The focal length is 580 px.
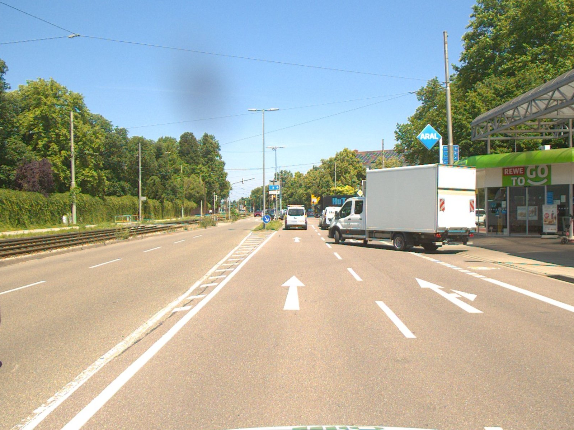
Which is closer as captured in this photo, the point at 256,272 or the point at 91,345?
the point at 91,345

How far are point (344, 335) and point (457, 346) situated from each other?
1393 millimetres

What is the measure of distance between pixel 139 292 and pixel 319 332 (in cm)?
518

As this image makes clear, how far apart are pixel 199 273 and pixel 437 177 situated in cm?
1134

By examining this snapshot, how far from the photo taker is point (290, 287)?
11945mm

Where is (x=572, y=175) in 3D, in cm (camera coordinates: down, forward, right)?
(-174, 2650, 1330)

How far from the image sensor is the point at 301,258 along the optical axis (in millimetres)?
19306

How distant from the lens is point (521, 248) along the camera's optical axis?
863 inches

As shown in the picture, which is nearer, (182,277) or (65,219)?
(182,277)

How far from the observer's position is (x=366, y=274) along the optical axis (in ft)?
47.5

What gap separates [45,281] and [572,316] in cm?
1102

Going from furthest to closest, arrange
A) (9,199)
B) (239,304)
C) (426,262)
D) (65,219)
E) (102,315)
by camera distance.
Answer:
(65,219)
(9,199)
(426,262)
(239,304)
(102,315)

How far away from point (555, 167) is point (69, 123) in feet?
167

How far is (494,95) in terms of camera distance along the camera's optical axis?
5006 cm

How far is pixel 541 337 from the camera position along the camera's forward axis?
7198mm

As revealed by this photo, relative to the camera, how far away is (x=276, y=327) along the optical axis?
785 centimetres

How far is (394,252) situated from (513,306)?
13334 mm

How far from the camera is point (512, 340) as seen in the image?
7.01m

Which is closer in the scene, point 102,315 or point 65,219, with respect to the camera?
point 102,315

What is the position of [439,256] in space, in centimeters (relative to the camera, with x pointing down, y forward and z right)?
(142, 2087, 553)

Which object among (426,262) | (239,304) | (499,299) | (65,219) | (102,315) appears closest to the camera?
(102,315)

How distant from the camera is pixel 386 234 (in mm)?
25509

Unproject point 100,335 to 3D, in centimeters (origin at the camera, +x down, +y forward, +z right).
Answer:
(143, 730, -231)
